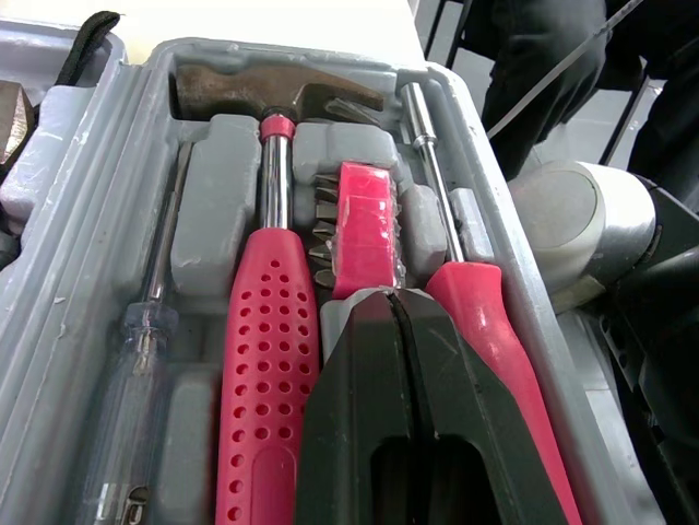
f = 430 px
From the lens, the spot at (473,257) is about 123 mm away.
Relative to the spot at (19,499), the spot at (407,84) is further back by 91 mm.
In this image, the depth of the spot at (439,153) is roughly 151 mm.
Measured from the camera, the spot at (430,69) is 165 mm away.
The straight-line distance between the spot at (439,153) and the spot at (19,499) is 141 mm.
